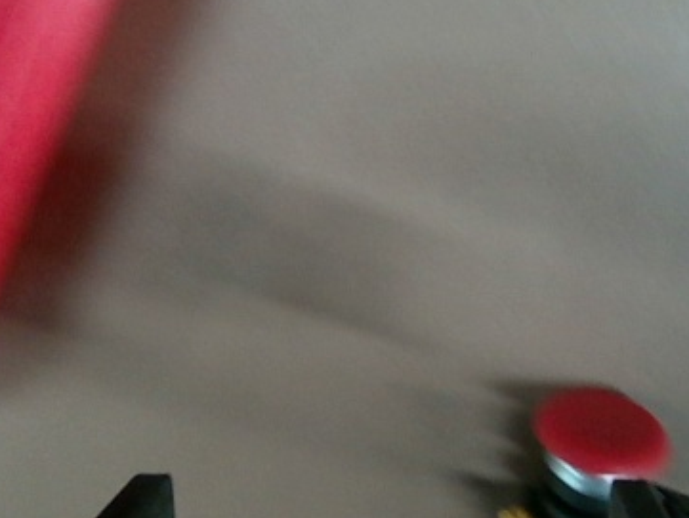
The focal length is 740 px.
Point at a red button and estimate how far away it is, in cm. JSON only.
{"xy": [592, 427], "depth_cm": 22.0}
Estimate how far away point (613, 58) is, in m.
0.199
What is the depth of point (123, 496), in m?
0.137
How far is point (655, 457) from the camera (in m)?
0.214
